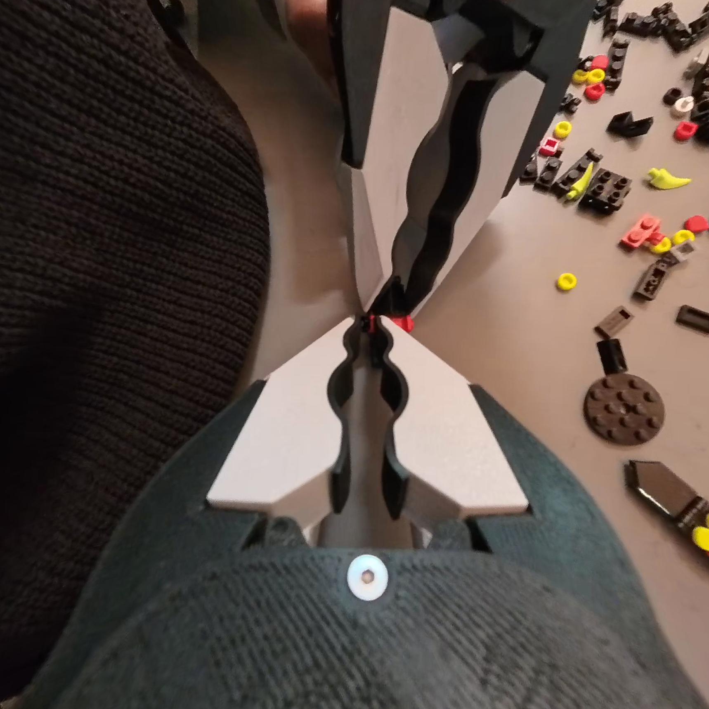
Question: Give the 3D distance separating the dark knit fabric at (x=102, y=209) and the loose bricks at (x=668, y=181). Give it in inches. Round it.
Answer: approx 10 in

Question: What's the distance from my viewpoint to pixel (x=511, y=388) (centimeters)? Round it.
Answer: About 16 cm from the camera.

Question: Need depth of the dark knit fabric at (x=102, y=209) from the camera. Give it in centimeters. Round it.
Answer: I'd estimate 13 cm.

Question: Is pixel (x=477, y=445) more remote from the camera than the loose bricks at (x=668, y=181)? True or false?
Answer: False.

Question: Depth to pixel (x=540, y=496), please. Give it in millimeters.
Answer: 64 mm from the camera.

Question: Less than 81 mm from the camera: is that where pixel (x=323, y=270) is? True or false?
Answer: False.

